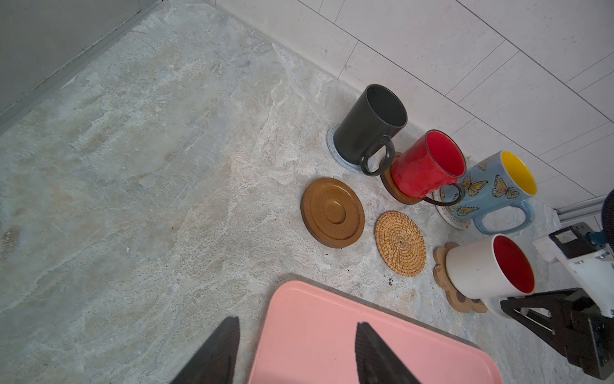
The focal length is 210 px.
As the crow flies, the paw coaster at (440, 263) to pixel (145, 31) is 629 millimetres.
From the look of it, the paw coaster at (440, 263) is 388 millimetres from the camera.
In this photo, of pixel (145, 31) and pixel (78, 188), the one closer to the camera is pixel (78, 188).
